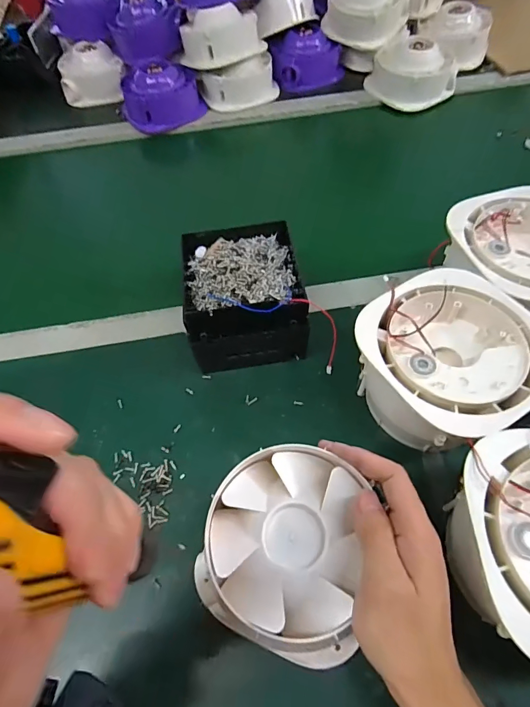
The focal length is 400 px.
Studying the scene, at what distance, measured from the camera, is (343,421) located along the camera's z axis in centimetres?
38.9

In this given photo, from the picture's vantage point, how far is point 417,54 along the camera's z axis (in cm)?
68.9

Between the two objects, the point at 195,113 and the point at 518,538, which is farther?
the point at 195,113

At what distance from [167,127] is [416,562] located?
73.2cm

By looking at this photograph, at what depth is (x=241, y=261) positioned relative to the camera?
0.41 meters

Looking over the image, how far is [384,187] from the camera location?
43.30 inches

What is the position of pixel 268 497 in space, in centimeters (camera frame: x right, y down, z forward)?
(0.2, 10.0, 28.2)

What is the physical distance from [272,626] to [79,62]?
36.18 inches

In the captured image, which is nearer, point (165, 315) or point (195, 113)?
point (165, 315)

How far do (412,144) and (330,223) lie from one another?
29.1 cm

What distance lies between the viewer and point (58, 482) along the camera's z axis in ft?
0.39

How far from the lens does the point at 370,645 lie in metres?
0.21

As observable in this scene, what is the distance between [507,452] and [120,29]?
89.5 centimetres

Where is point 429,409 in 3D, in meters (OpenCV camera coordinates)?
(0.121, 0.041, 0.297)

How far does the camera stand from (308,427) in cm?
38.9

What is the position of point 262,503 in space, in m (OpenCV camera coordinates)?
(-0.002, 0.104, 0.278)

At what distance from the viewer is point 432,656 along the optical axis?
20.3 centimetres

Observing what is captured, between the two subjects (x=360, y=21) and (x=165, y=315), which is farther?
(x=360, y=21)

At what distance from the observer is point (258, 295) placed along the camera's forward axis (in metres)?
0.40

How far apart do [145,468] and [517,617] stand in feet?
0.96

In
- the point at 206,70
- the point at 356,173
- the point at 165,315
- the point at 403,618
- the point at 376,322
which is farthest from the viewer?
the point at 356,173

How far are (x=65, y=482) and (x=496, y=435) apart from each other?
0.890 ft

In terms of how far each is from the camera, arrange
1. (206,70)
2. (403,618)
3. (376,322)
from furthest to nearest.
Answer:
1. (206,70)
2. (376,322)
3. (403,618)
